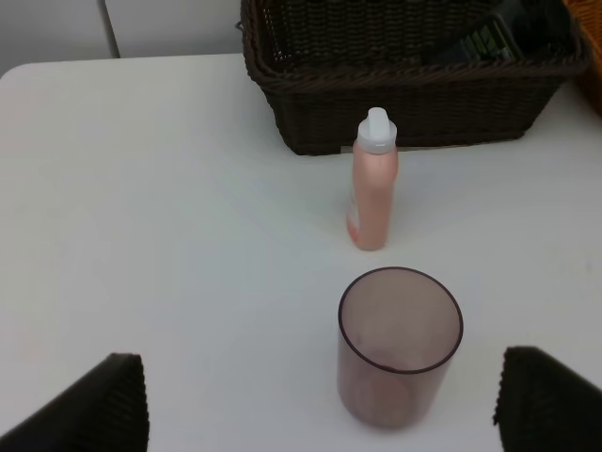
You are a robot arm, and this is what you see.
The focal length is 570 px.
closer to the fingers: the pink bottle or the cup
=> cup
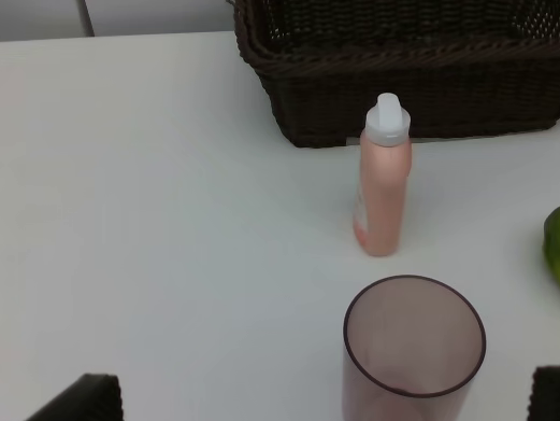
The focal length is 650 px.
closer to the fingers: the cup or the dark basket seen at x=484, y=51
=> cup
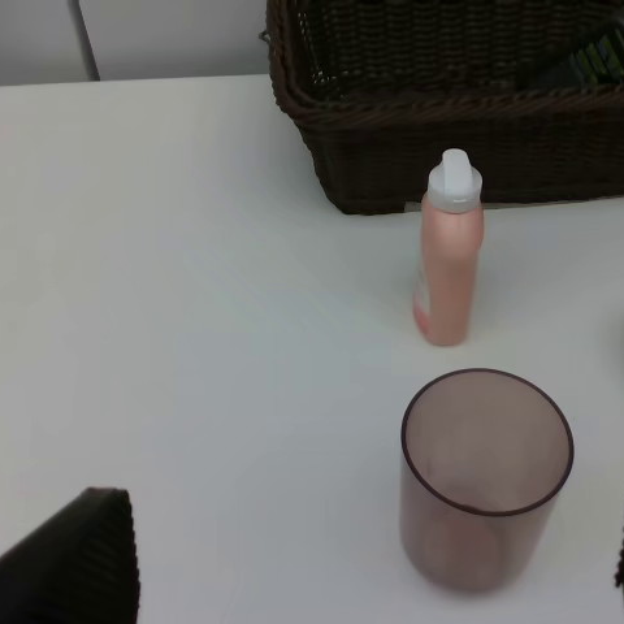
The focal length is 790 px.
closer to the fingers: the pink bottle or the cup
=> cup
